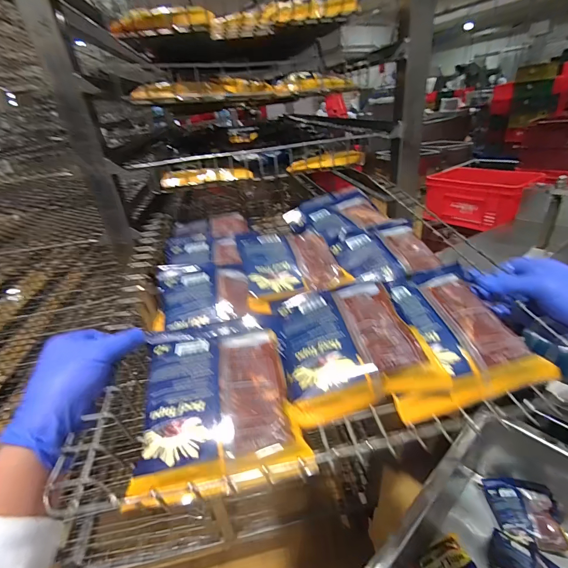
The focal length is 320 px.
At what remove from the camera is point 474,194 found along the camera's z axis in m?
1.88

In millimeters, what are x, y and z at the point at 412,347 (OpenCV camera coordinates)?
(121, 60, 301)

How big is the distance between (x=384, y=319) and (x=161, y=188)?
1.423 feet

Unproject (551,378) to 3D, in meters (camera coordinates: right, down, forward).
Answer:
(0.248, 0.087, 0.298)

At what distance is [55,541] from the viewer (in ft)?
0.80

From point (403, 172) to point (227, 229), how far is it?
1.073 ft

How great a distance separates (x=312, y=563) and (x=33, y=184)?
1602mm

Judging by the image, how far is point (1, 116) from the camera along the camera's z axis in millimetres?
812

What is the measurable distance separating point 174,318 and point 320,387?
0.18m

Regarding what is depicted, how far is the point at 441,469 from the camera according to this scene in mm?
658

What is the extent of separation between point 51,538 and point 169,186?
47.1 cm

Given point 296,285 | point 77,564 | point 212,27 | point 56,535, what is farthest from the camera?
point 77,564

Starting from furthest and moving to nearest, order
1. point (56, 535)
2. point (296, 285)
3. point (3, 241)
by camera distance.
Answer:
point (3, 241) → point (296, 285) → point (56, 535)

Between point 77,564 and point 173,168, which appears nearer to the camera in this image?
point 173,168

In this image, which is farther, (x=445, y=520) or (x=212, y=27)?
(x=445, y=520)

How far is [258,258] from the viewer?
45.1 centimetres

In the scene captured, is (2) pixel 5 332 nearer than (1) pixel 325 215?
No

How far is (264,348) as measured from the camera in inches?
13.07

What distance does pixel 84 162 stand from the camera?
1.530ft

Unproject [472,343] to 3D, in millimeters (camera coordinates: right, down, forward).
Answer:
(178, 56, 303)

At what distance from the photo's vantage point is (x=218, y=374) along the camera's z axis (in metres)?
0.30

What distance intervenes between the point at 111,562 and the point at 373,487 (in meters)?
0.91

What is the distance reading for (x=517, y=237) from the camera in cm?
133.0
